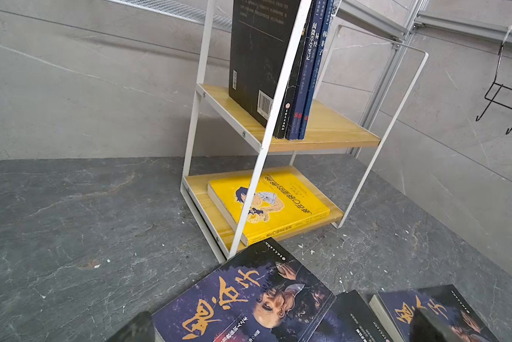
Horizontal move in the image needed to bring the black book at [266, 5] to the navy book at [351, 339]: right.
From the jaws, the dark book at [236, 327] is off to the left as seen in the photo.
Shifting the black book at [266, 5] onto where the yellow book at [284, 207] is means going, along the camera's axes, 0.022 metres to the right, 0.233 metres down and 0.202 metres forward.
Pushing the yellow book at [284, 207] to the dark book at [236, 327] moves it, in depth from the camera, closer
The answer for where the black book at [266, 5] is vertically in the image relative to the navy book at [351, 339] is up.
